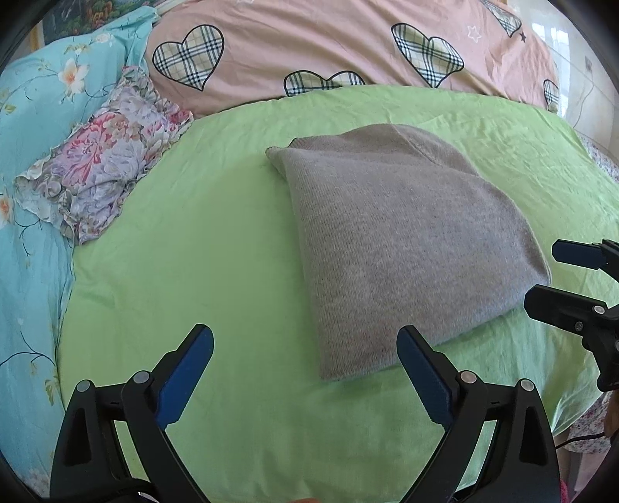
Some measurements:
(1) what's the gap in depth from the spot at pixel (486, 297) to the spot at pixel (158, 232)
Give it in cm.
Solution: 15.5 cm
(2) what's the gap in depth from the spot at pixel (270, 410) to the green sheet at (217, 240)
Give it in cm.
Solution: 11.5 cm
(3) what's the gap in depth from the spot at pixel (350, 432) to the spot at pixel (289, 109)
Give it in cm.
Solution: 32.6 cm
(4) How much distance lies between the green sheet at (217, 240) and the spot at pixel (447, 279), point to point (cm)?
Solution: 23.1 cm
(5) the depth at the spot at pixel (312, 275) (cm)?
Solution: 16.6 cm
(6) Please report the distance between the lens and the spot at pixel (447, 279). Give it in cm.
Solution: 14.6 cm
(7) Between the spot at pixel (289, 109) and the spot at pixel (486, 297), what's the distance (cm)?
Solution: 50.8 cm
